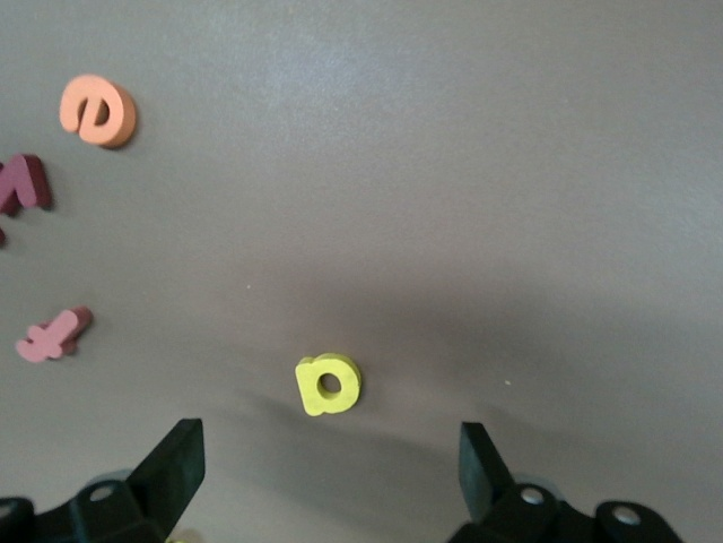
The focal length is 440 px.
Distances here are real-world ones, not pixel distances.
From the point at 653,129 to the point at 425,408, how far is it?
142mm

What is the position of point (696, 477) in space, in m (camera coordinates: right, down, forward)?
(0.141, 0.087, 0.184)

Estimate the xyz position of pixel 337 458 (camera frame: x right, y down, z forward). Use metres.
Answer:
(-0.012, 0.083, 0.196)

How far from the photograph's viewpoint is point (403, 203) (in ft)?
0.571

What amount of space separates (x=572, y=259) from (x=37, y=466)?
262 mm

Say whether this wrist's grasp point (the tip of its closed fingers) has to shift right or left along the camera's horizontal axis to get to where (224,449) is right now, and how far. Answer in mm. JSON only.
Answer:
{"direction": "left", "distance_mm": 53}

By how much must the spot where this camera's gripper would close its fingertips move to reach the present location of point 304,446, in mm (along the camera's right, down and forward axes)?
(-16, 18, 32)

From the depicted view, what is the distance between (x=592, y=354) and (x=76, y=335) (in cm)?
22.4

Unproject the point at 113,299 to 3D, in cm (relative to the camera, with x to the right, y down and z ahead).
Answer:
(-11.0, 1.1, 19.1)

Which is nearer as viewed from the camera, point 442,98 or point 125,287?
point 442,98

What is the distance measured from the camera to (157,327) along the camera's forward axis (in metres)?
0.191

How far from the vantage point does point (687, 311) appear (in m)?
0.173

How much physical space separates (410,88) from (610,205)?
0.293 feet

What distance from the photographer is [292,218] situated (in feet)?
0.586

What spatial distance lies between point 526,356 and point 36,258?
21.6 centimetres

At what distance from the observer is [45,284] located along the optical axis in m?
0.192

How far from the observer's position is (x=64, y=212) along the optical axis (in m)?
0.186

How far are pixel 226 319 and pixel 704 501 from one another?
219 mm

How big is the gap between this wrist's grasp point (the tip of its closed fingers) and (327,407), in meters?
0.020

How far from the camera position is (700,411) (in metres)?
0.179

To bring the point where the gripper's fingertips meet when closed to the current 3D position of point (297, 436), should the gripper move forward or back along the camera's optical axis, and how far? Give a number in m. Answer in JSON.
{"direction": "forward", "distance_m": 0.032}

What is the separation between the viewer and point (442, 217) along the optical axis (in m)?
0.174

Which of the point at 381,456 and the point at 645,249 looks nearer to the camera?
the point at 645,249

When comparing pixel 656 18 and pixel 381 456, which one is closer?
pixel 656 18

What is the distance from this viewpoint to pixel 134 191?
18.2cm
